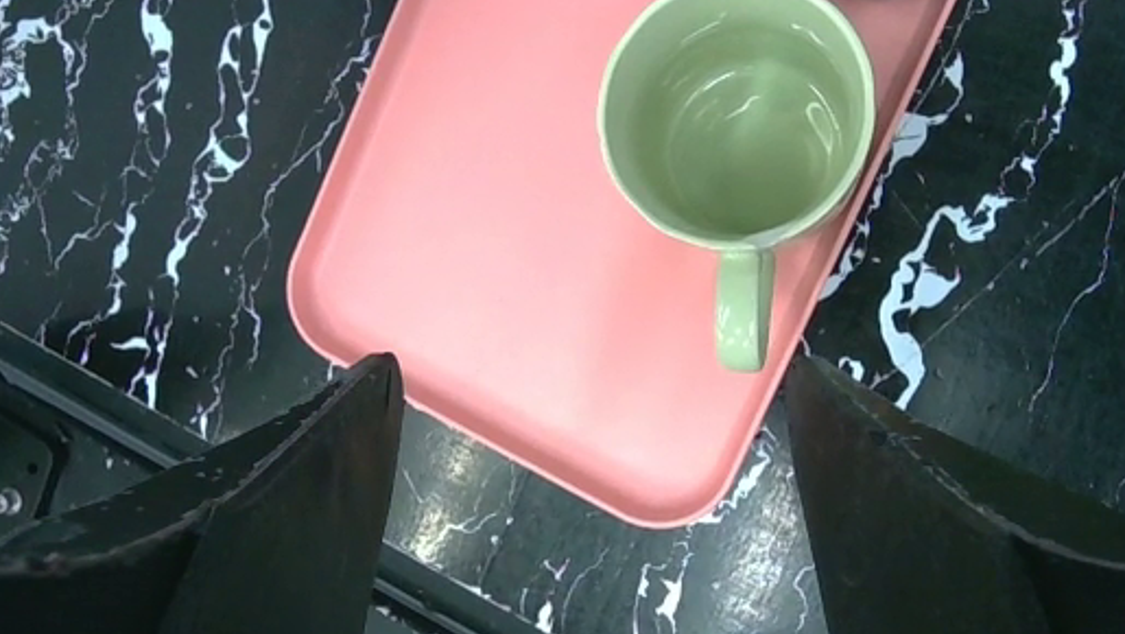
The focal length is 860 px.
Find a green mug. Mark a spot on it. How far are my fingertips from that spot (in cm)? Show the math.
Where the fingertips would meet: at (592, 377), depth ≈ 14.9 cm
Green mug: at (737, 114), depth ≈ 34.6 cm
Forward = object depth − fingertip depth = 34.6 − 14.9 = 19.7 cm
Right of the fingertips ≈ 5.6 cm
Down from the fingertips ≈ -8.0 cm
Straight-line distance = √(forward² + right² + down²) = √(19.7² + 5.6² + (-8.0)²) = 22.0 cm
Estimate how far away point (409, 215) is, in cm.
39.0
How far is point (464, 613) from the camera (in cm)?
38.2
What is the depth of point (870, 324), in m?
0.340
